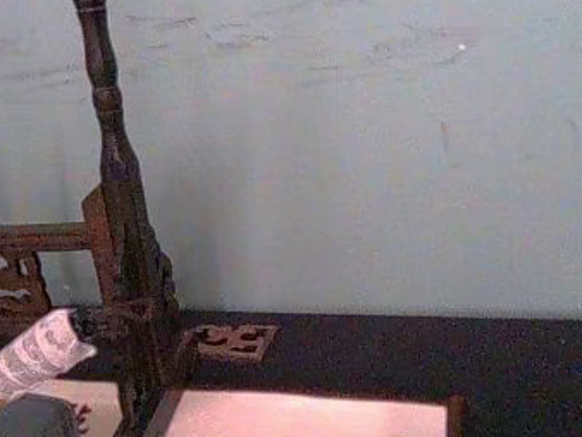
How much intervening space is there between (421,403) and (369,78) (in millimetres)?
169

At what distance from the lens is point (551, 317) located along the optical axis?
398 millimetres

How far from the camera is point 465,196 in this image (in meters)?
0.382

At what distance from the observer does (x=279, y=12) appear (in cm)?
36.4

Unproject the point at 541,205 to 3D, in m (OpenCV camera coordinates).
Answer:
(0.132, -0.006, 0.376)

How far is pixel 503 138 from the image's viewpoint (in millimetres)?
366

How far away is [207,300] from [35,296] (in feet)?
0.460

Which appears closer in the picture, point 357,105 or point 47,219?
point 357,105

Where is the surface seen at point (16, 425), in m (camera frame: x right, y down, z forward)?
(-0.103, 0.078, 0.240)

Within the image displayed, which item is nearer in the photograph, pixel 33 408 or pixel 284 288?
pixel 33 408

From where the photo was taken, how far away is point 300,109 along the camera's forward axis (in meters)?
0.382

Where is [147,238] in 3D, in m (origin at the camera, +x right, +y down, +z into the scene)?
(-0.066, 0.009, 0.308)

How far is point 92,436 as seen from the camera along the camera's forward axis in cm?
32.5

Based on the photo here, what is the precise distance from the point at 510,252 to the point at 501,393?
0.088 meters

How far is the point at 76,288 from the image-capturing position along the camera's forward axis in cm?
45.3

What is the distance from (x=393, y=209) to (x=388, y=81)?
0.072 meters

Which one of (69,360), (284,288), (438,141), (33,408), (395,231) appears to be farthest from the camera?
(284,288)

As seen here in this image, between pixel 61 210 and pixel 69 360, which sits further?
pixel 61 210

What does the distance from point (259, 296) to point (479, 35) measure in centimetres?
19.8

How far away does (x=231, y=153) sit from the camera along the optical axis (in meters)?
0.400

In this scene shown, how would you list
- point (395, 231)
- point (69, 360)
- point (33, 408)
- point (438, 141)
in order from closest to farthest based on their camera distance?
1. point (69, 360)
2. point (33, 408)
3. point (438, 141)
4. point (395, 231)

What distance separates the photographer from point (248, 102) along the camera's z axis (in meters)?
0.386

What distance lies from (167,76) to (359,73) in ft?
0.354
